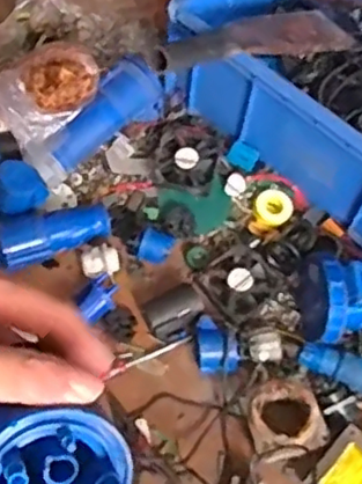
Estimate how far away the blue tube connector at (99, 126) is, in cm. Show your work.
Edges: (38, 174), (152, 70)
True size ≈ 20.6 cm
Size in pixels = √((152 - 38)² + (174 - 70)²) = 154 px
Focal length ≈ 720 px
Depth = focal length × true size / size in pixels = 720 × 20.6 / 154 = 96.3 cm
